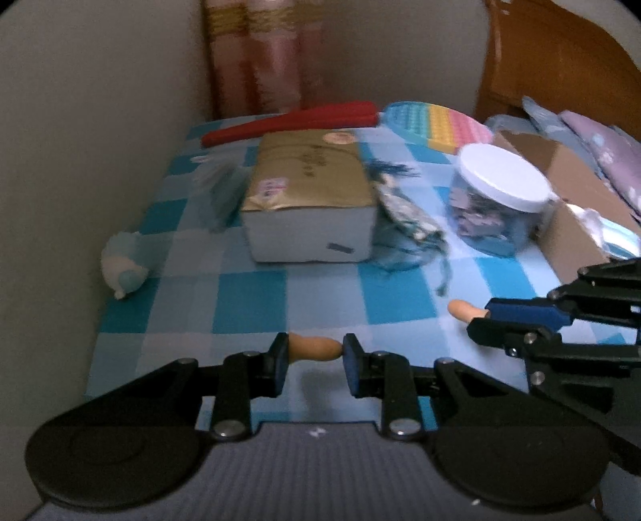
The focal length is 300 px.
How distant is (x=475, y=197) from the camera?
0.731ft

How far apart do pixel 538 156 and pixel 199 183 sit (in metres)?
0.428

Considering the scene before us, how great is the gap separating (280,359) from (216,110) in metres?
0.621

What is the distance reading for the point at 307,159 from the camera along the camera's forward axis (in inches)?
9.09

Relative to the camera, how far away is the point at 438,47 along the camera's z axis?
83.8 centimetres

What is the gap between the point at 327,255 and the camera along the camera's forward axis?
22.9 centimetres

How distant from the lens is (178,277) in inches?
9.05

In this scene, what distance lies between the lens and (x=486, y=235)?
9.26 inches

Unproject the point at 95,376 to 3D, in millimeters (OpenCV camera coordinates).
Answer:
(-167, 81, 167)

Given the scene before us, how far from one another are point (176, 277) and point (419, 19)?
3.827 feet

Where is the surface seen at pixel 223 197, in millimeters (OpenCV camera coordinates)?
(-86, -64, 258)

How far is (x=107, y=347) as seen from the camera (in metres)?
0.184

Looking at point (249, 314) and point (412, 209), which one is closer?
point (249, 314)

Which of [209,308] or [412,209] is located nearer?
[209,308]

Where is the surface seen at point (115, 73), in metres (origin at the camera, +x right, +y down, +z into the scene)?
(-0.199, -0.191, 0.196)

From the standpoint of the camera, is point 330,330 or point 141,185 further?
point 141,185

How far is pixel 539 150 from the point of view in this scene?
1.008 ft

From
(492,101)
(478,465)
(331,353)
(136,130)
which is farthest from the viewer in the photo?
(492,101)

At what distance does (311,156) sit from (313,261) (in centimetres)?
8.7

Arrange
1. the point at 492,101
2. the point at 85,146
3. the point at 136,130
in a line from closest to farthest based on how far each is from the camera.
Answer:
the point at 85,146, the point at 136,130, the point at 492,101

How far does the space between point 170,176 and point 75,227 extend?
184 millimetres

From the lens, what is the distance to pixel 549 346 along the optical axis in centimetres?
9.7

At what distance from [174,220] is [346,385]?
22.8 centimetres
